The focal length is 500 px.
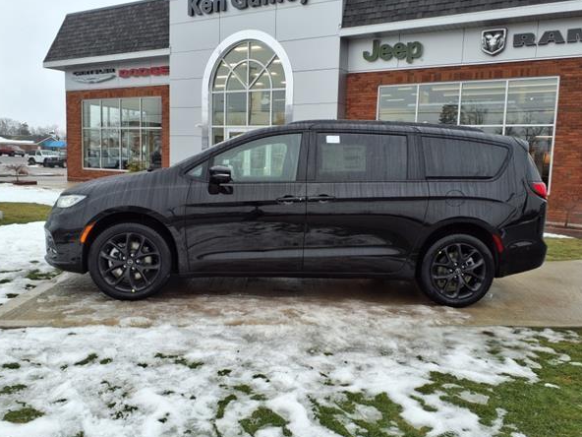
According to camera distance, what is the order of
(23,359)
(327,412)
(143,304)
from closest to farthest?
1. (327,412)
2. (23,359)
3. (143,304)

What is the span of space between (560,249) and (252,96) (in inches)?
440

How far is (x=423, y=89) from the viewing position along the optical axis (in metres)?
14.6

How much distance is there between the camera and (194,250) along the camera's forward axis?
4915 millimetres

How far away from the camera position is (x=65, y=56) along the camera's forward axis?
2137 centimetres

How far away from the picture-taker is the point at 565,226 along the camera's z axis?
11603 millimetres

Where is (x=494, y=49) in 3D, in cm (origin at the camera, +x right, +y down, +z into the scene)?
(541, -449, 1333)

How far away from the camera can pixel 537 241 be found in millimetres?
5178

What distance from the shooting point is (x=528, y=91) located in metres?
13.2

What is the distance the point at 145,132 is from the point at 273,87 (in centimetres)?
747

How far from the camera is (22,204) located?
13.4 meters

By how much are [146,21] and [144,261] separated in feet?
56.5

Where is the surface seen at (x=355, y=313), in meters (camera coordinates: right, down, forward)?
(0.61, 0.90, 4.78)

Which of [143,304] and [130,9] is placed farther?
[130,9]

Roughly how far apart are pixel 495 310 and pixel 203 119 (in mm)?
14228

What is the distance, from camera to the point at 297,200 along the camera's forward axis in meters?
4.90

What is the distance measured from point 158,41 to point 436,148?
16.2 m

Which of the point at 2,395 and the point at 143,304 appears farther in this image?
the point at 143,304

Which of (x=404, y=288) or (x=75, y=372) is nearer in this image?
(x=75, y=372)

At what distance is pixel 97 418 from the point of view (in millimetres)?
2778

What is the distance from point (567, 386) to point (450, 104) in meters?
12.2

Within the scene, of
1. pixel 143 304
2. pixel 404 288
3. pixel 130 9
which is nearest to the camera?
pixel 143 304

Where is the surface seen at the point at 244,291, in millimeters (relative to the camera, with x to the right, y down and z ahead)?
(-511, 800, 5472)
